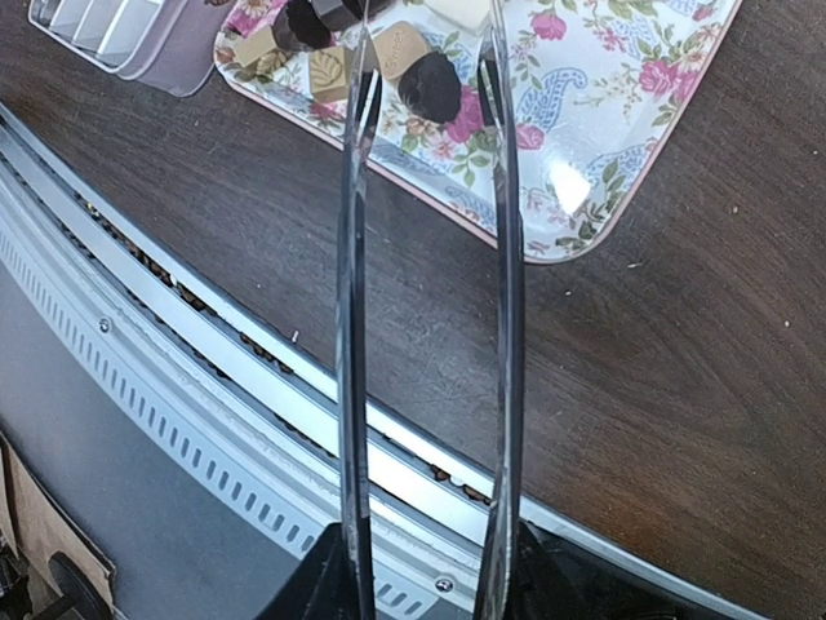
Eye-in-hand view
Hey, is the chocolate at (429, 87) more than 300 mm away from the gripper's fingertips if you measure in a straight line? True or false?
False
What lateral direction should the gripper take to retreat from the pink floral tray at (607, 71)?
Left
